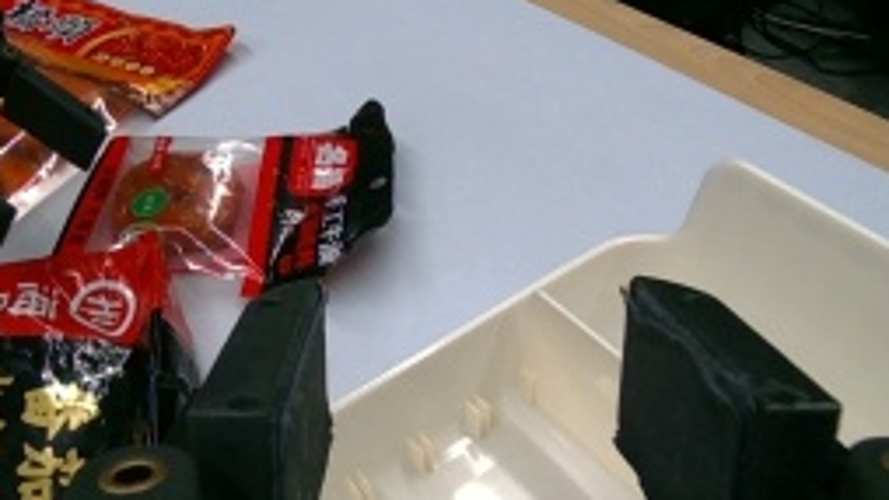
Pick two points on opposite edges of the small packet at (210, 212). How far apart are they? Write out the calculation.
Physical size ≈ 15.1 cm
Opposite edges: (66, 233), (391, 187)
Apparent size = √((391 - 66)² + (233 - 187)²) = 328 px
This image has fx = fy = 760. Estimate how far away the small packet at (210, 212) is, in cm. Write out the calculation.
Distance = focal length × physical size / apparent size = 760 × 15.1 / 328 = 35.0 cm
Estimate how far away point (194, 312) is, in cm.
32.4
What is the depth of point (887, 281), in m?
0.216
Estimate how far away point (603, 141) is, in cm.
40.0
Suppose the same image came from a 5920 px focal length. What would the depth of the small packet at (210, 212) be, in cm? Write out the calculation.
Distance = focal length × physical size / apparent size = 5920 × 15.1 / 328 = 272.5 cm
